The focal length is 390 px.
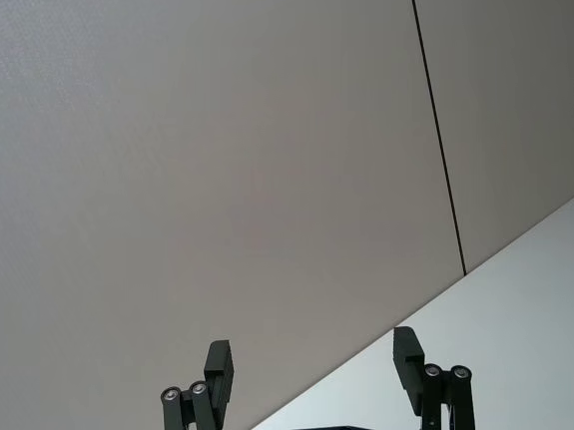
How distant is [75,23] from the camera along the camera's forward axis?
268mm

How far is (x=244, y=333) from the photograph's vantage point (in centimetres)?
35.4

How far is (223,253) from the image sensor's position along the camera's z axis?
33.7 centimetres

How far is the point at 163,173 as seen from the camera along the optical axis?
30.6 centimetres

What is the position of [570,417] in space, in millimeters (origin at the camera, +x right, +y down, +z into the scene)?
(207, 148, 279)

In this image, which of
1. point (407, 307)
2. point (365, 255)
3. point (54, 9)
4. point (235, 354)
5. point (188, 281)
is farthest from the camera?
point (407, 307)

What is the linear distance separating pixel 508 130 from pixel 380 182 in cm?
22.4

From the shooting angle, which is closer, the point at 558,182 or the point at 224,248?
the point at 224,248

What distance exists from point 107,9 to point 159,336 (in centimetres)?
24.7

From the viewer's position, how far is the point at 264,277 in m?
0.357

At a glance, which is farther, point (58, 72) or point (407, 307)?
point (407, 307)

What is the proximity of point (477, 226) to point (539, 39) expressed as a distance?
26.5cm

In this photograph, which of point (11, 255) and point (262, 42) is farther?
point (262, 42)

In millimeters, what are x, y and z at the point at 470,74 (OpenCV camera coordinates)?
(217, -166, 456)

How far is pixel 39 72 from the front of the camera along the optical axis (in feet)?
0.858

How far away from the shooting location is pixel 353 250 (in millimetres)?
403

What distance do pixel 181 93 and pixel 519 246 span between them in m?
0.466

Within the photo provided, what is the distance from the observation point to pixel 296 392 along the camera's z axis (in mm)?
387

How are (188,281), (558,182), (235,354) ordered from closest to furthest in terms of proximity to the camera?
(188,281) → (235,354) → (558,182)

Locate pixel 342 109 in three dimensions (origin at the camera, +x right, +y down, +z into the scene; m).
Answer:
(0.054, -0.102, 0.377)

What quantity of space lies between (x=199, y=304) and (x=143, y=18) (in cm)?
22.5

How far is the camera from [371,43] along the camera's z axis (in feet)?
1.260

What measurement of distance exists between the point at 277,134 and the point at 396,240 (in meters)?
0.183
